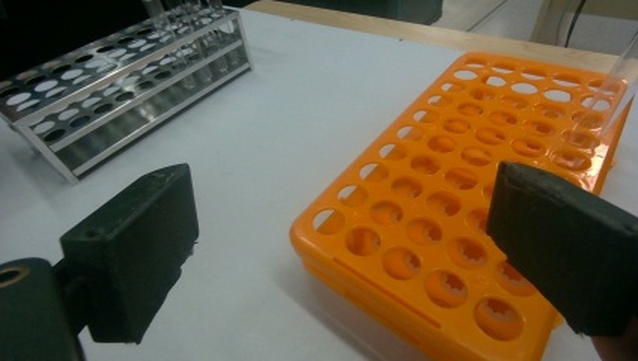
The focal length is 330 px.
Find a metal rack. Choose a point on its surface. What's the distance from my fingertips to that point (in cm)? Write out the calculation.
Where the fingertips would meet: at (344, 199), depth ≈ 11.2 cm
Metal rack: at (85, 103), depth ≈ 31.1 cm
Forward = object depth - fingertip depth = 31.1 - 11.2 = 19.9 cm
Right of the fingertips ≈ -23.2 cm
Down from the fingertips ≈ -8.1 cm
Total distance = √(forward² + right² + down²) = √(19.9² + (-23.2)² + (-8.1)²) = 31.6 cm
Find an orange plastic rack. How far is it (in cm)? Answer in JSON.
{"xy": [393, 242], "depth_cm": 16.5}
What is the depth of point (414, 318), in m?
0.139
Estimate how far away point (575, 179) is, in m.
0.176
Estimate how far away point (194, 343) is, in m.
0.190
